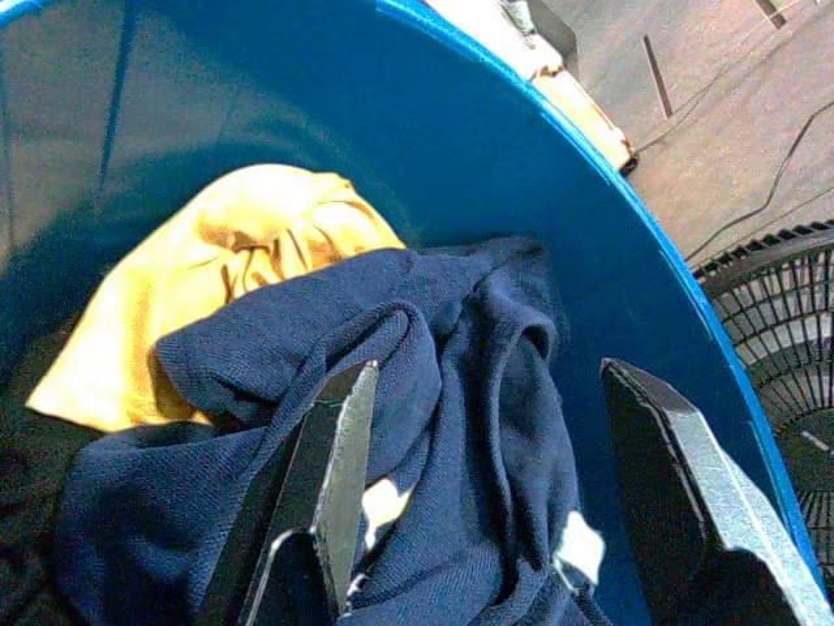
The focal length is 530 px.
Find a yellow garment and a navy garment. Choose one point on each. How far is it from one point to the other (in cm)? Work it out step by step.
Yellow garment: pixel (267, 224), depth ≈ 23.3 cm
Navy garment: pixel (452, 320), depth ≈ 25.3 cm
Difference in the image plane ≈ 9.2 cm
Depth difference = 25.3 - 23.3 = 2.0 cm
Total distance = √(difference in the image plane² + depth difference²) = √(9.2² + 2.0²) = 9.4 cm
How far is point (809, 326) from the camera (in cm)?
35.9
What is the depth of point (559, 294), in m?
0.303
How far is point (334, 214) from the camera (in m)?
0.251
